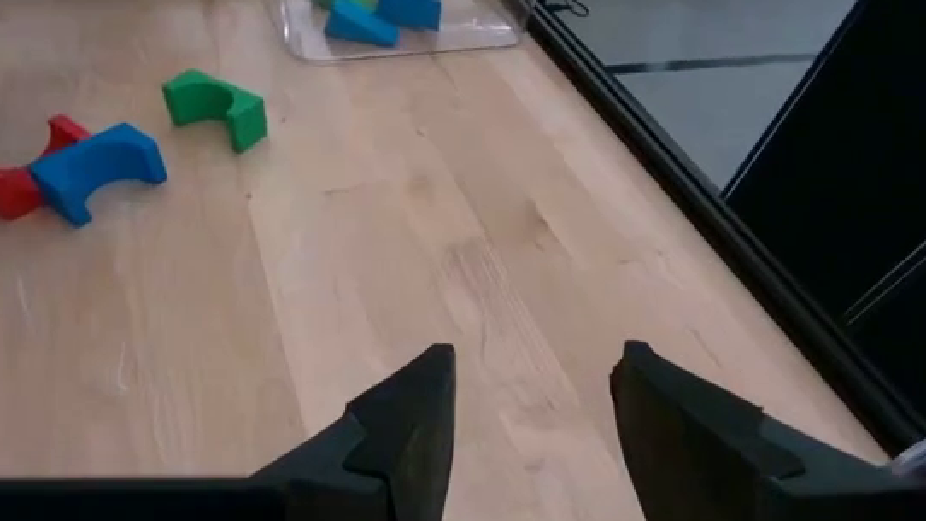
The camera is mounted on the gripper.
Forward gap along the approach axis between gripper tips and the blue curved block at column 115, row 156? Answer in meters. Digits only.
0.238
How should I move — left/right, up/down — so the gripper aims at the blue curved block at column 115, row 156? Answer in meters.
left: 0.235, up: 0.002
